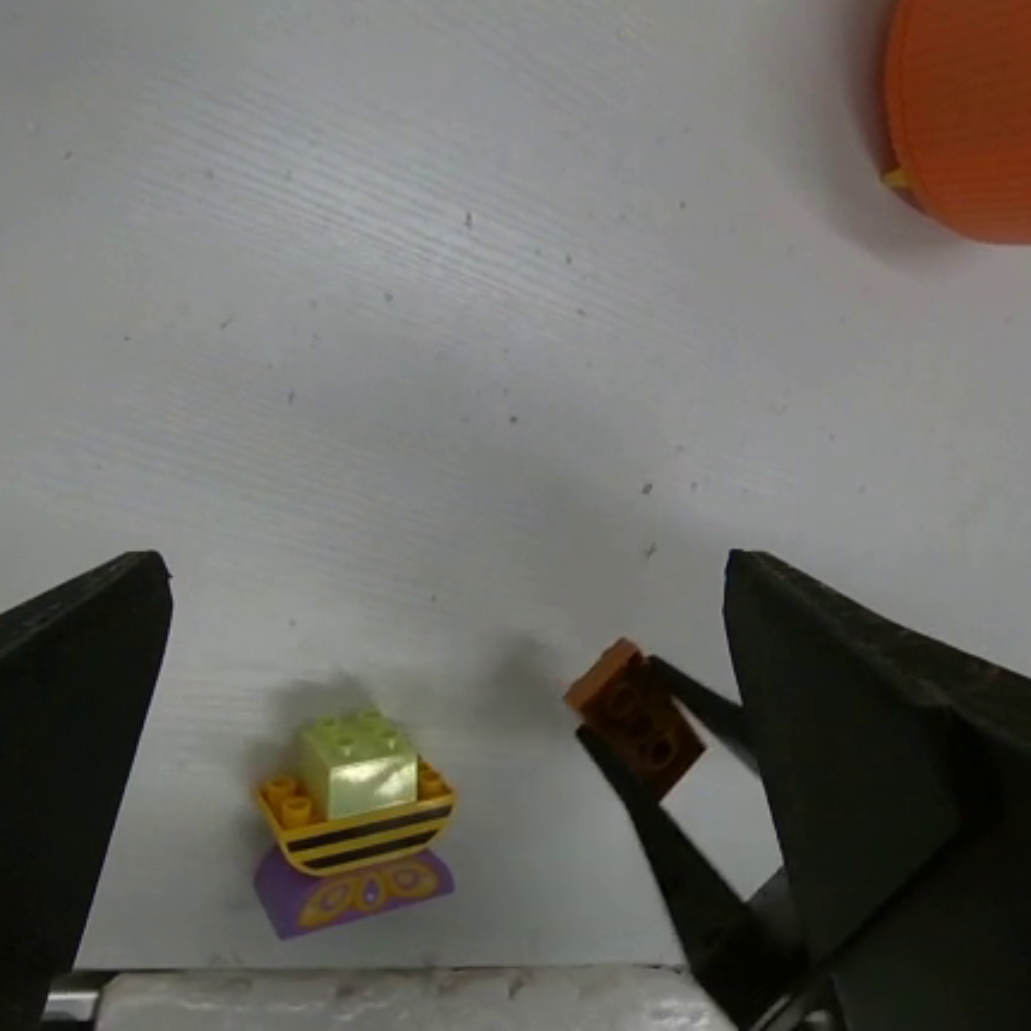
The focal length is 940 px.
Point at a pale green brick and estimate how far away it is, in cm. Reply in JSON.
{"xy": [356, 756], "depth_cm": 30.6}
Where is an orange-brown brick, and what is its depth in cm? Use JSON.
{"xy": [622, 701], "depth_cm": 33.0}
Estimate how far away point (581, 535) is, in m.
0.370
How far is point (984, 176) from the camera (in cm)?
37.8
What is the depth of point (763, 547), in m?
0.419
